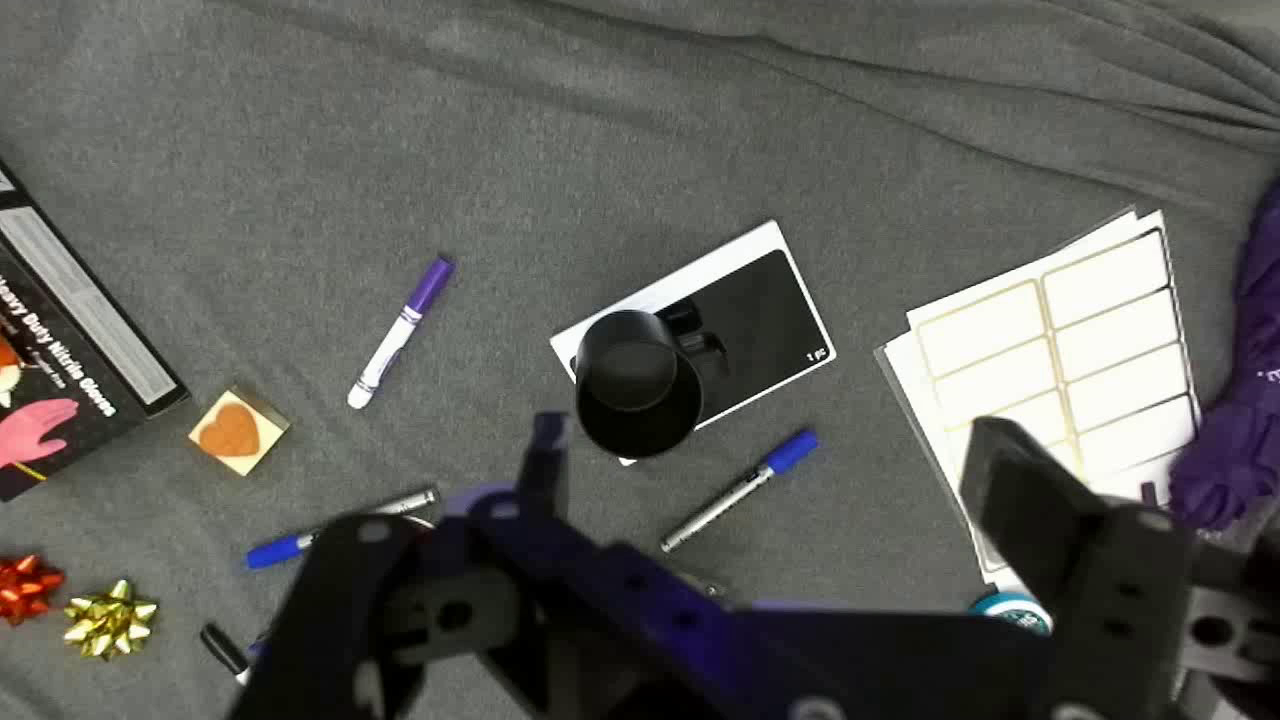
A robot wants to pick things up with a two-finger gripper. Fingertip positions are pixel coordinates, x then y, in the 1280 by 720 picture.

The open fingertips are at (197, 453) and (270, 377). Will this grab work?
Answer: Yes

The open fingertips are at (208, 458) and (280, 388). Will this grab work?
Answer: Yes

